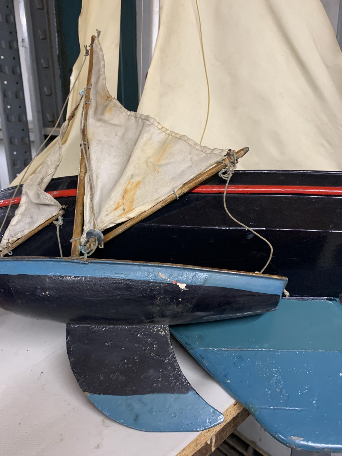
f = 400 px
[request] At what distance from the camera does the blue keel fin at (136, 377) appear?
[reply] 13 in
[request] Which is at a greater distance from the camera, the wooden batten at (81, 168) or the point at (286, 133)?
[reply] The point at (286, 133)
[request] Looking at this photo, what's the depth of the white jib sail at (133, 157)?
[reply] 17 in
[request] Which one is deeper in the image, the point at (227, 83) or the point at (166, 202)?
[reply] The point at (227, 83)
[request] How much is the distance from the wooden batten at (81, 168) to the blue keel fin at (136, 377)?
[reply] 9 in
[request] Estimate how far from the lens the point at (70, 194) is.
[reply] 18 in
